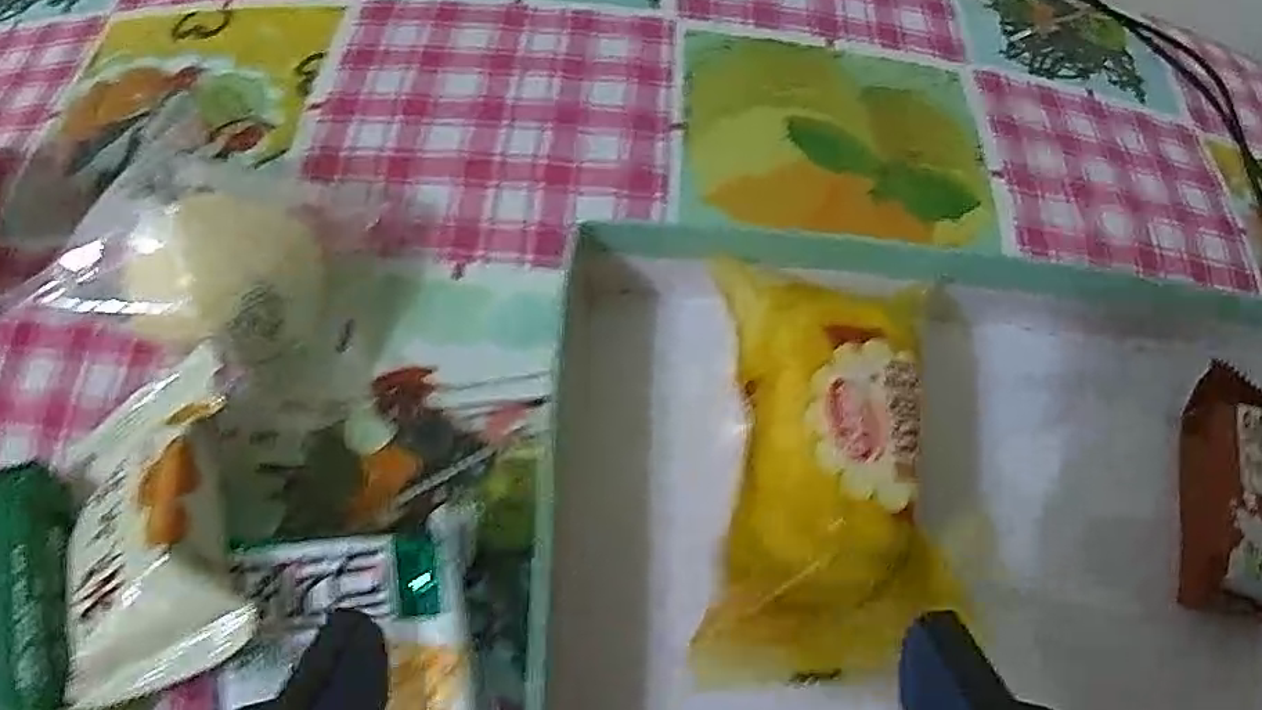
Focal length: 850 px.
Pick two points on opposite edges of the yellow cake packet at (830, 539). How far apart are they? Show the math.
True size ≈ 9.0 cm
Edges: (823, 676), (845, 292)
Size in pixels = √((845 − 823)² + (676 − 292)²) = 385 px
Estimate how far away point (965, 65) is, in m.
0.311
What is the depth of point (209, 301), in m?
0.195
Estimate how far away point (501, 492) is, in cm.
22.0
